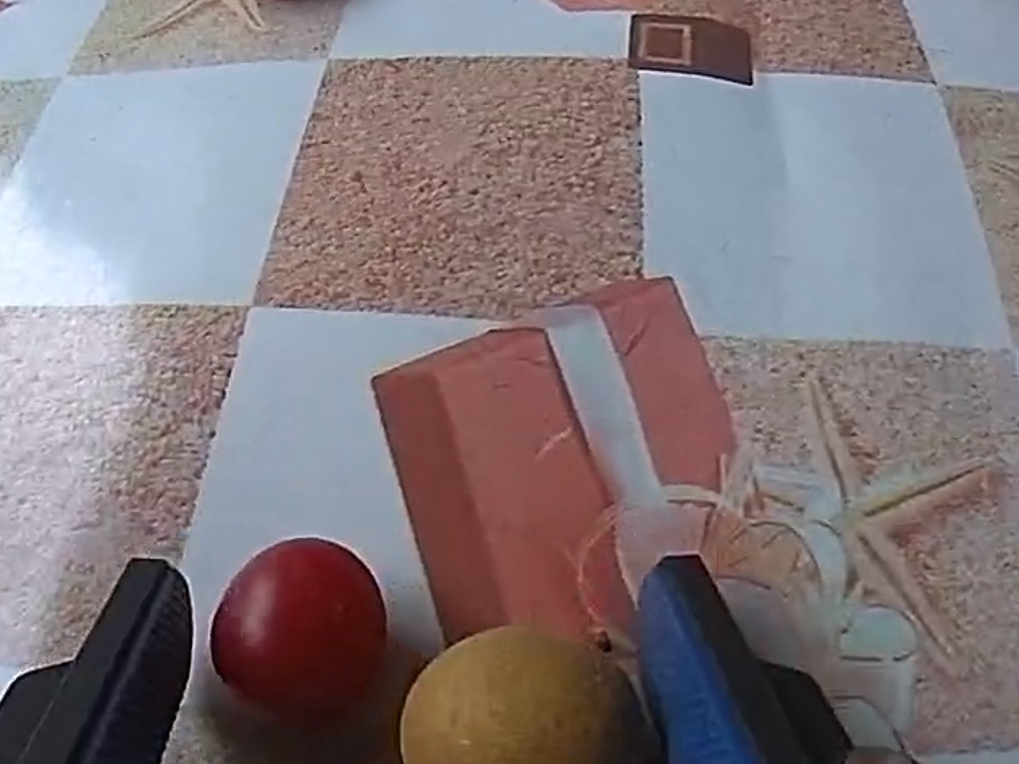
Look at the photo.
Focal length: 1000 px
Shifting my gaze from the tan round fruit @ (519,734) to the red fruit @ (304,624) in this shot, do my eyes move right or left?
left

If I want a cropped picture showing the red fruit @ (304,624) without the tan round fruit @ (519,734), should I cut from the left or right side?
right

